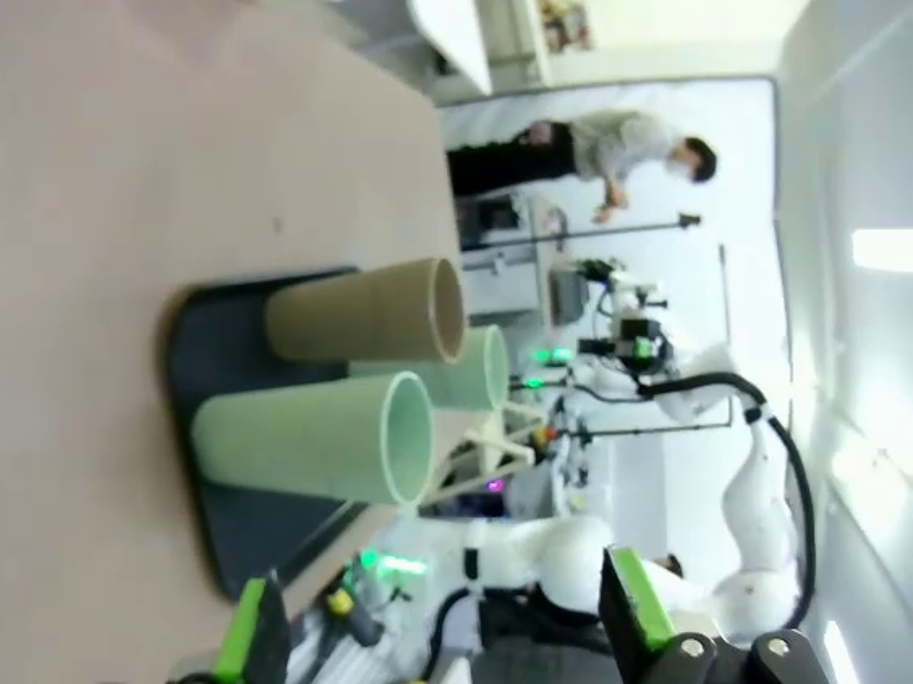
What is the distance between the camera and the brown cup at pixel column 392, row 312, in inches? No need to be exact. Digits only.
17

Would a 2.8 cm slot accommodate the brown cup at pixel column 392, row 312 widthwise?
no

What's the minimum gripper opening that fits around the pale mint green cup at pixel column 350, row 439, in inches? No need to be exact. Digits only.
3

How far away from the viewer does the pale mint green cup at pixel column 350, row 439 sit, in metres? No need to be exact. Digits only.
0.35

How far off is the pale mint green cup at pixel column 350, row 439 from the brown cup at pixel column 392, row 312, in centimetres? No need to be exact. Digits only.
12

